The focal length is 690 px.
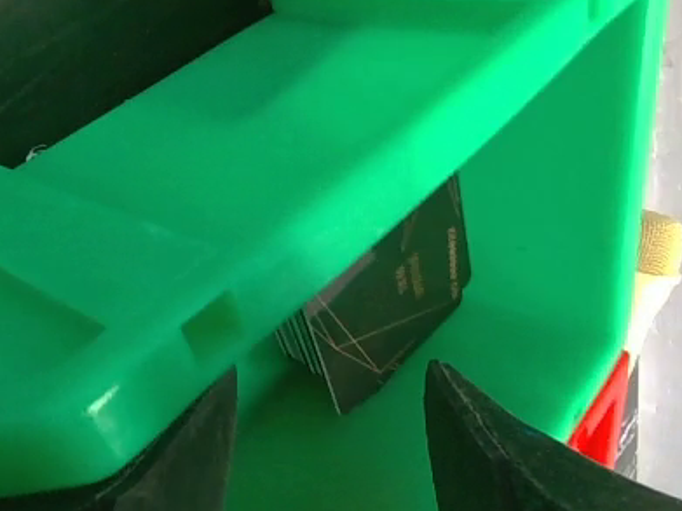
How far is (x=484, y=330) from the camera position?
0.206 meters

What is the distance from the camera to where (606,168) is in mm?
160

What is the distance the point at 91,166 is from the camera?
117 millimetres

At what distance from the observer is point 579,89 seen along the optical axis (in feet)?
0.497

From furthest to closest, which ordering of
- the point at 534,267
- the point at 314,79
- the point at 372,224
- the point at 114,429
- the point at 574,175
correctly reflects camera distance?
the point at 534,267, the point at 574,175, the point at 314,79, the point at 372,224, the point at 114,429

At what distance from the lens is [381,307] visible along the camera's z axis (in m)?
0.181

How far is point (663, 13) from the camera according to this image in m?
0.140

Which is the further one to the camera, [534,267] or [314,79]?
[534,267]

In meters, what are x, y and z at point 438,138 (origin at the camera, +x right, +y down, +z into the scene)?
(0.013, -0.016, 0.093)

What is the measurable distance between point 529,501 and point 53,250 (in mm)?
67

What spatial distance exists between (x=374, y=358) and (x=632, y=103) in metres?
0.090

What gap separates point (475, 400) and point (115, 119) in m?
0.084

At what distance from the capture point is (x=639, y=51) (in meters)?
0.139

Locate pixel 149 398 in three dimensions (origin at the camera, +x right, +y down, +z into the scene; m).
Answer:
(-0.020, 0.015, 0.069)

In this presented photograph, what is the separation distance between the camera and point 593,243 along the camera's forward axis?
0.176m

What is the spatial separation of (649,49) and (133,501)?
12.9 centimetres

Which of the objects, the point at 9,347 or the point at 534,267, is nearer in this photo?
the point at 9,347

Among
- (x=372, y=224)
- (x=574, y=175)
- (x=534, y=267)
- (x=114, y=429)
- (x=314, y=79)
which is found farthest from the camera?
(x=534, y=267)

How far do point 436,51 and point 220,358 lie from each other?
0.072 metres

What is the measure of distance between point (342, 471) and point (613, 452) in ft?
0.343

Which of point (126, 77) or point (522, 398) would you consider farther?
point (522, 398)

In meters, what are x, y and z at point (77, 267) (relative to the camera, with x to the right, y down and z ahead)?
(-0.034, 0.002, 0.087)

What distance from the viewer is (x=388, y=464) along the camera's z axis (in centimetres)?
17.6
